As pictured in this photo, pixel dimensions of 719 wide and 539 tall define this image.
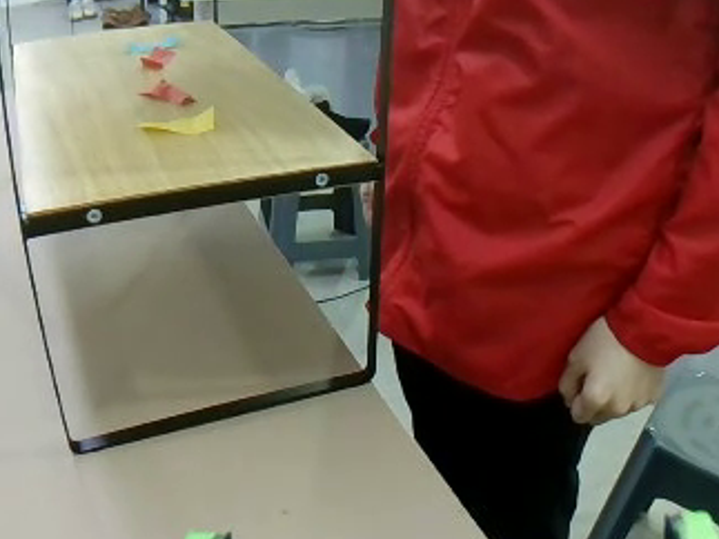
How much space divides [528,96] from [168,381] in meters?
0.316

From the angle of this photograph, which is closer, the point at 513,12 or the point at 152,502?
the point at 152,502

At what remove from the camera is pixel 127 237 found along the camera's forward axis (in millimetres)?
765

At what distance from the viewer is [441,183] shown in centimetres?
59.8

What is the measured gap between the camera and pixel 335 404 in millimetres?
531

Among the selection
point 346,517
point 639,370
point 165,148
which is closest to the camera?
point 346,517

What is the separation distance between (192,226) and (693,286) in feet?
1.554

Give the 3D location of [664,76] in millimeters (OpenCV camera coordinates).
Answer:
(197, -128, 493)

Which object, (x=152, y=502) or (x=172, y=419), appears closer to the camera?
(x=152, y=502)

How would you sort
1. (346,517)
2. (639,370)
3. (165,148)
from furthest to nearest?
(639,370), (165,148), (346,517)

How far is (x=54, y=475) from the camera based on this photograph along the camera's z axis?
471 millimetres

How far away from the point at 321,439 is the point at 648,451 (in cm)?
84.6

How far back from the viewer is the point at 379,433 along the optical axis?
504 mm

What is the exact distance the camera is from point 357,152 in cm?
47.6

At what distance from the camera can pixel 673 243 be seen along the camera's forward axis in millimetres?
515

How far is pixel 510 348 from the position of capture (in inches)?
24.30

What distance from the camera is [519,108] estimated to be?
21.14 inches

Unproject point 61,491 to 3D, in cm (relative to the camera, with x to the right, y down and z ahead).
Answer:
(-18.3, 13.2, 45.8)

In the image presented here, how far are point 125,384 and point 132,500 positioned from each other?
0.118 meters

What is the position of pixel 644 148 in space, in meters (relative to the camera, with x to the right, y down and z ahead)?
(0.189, -0.083, 0.516)

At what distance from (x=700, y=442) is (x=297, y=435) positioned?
0.875 m

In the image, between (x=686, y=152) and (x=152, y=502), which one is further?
(x=686, y=152)
